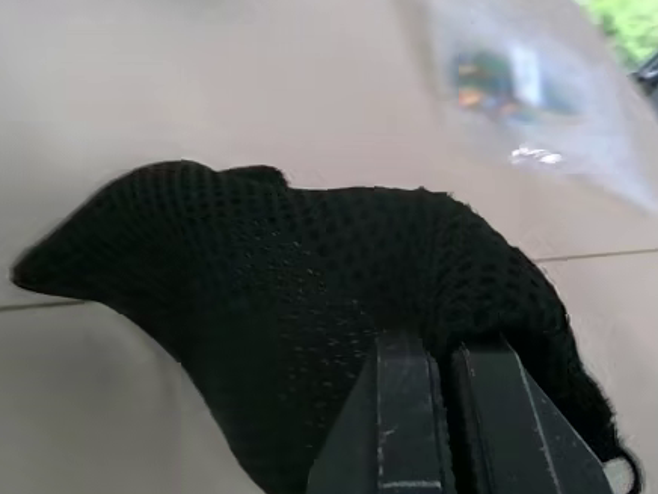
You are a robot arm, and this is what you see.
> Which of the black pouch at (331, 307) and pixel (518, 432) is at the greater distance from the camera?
black pouch at (331, 307)
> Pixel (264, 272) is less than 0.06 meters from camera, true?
no
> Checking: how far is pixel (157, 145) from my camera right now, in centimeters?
22.7
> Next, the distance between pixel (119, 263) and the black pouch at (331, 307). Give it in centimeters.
6.7
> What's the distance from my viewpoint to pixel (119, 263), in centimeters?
15.4
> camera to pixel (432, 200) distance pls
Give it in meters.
0.118
